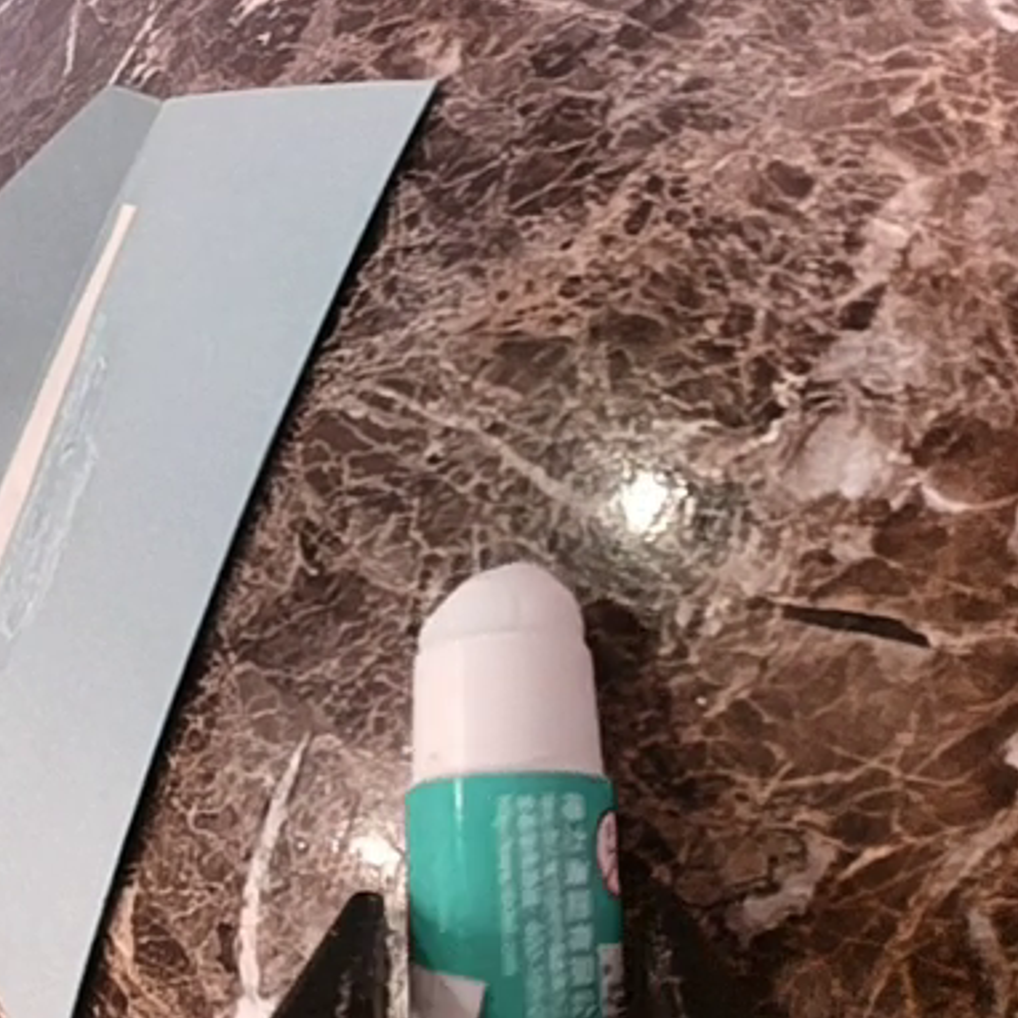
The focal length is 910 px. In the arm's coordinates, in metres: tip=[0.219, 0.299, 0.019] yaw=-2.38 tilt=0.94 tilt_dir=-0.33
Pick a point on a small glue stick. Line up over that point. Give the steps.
Small glue stick: at (518, 982)
Going straight down, the gripper lands at: (511, 929)
Offset right in the image ≈ 0.008 m
Offset up in the image ≈ -0.003 m
Image right, in the arm's axes = (cos(yaw), sin(yaw)) = (cos(-2.38), sin(-2.38)) = (-0.724, -0.690)
Image up, in the arm's axes = (-sin(yaw), cos(yaw)) = (0.690, -0.724)
Move = offset right × image right + offset up × image up = 0.008 × (-0.724, -0.690) + (-0.003) × (0.690, -0.724) = (-0.008, -0.003) m
New position = tip + move = (0.219, 0.299) + (-0.008, -0.003) = (0.211, 0.296) m
Length of the move = √((-0.008)² + (-0.003)²) = 0.009 m
Lined up to begin with (within 0.02 m)? 0.009 < 0.02, so yes
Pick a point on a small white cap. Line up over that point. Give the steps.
Small white cap: at (507, 704)
Going straight down, the gripper lands at: (511, 929)
Offset right in the image ≈ 0.004 m
Offset up in the image ≈ 0.025 m
Image right, in the arm's axes = (cos(yaw), sin(yaw)) = (cos(-2.38), sin(-2.38)) = (-0.724, -0.690)
Image up, in the arm's axes = (-sin(yaw), cos(yaw)) = (0.690, -0.724)
Move = offset right × image right + offset up × image up = 0.004 × (-0.724, -0.690) + 0.025 × (0.690, -0.724) = (0.014, -0.021) m
New position = tip + move = (0.219, 0.299) + (0.014, -0.021) = (0.233, 0.278) m
Length of the move = √(0.014² + (-0.021)²) = 0.025 m
Lined up to begin with (within 0.02 m)? 0.025 ≥ 0.02, so no
